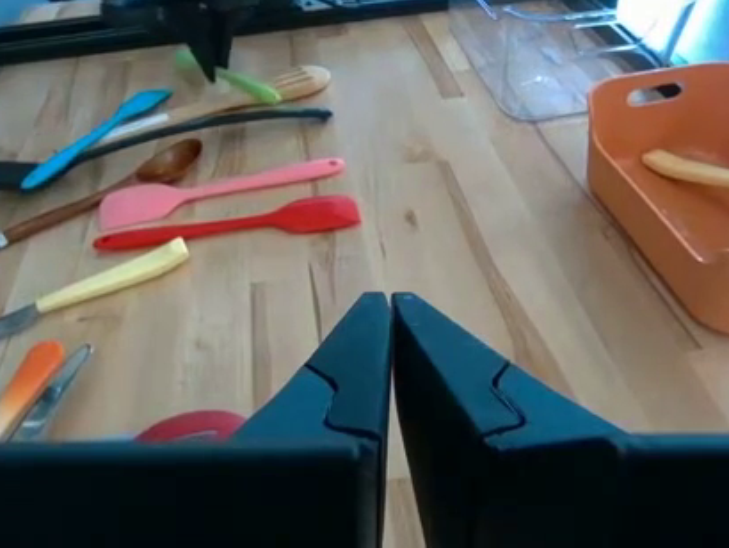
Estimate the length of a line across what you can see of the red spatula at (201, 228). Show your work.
Physical size ≈ 20.6 cm
Edge pixels: (94, 242), (355, 209)
Size in the image = √((355 - 94)² + (242 - 209)²) = 263 px
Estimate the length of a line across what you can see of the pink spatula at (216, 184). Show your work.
Physical size ≈ 18.6 cm
Edge pixels: (99, 214), (315, 160)
Size in the image = √((315 - 99)² + (214 - 160)²) = 223 px
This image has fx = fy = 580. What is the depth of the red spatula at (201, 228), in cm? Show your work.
Distance = focal length · physical size / size in the image = 580 · 20.6 / 263 = 45.4 cm
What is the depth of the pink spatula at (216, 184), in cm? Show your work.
Distance = focal length · physical size / size in the image = 580 · 18.6 / 223 = 48.4 cm
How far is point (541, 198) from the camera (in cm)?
46.3
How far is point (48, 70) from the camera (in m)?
0.686
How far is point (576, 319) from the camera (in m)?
0.377
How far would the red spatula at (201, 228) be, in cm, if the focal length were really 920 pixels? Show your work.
Distance = focal length · physical size / size in the image = 920 · 20.6 / 263 = 72.1 cm
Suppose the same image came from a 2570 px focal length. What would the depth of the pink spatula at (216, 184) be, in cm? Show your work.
Distance = focal length · physical size / size in the image = 2570 · 18.6 / 223 = 214.4 cm
